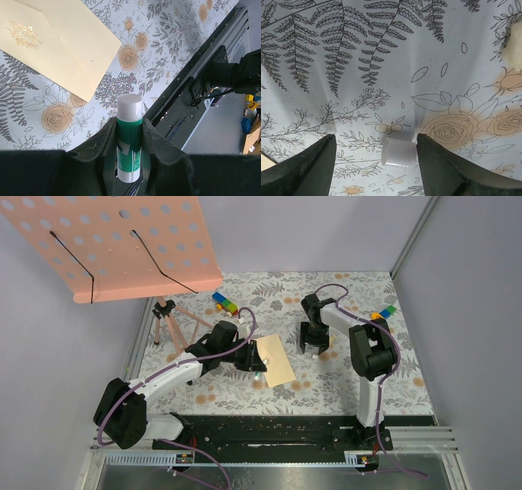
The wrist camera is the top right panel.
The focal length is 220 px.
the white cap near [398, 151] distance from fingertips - 1.9 centimetres
